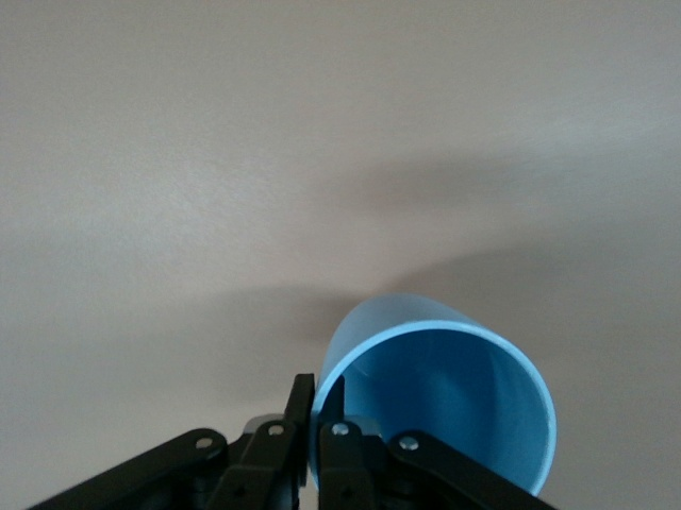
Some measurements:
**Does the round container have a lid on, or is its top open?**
Its top is open

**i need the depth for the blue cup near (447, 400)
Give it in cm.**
20.2 cm.

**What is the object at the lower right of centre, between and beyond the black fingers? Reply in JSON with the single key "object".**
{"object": "cup"}

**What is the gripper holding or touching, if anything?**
A blue cup

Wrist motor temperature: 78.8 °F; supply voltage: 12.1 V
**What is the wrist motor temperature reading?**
78.8 °F

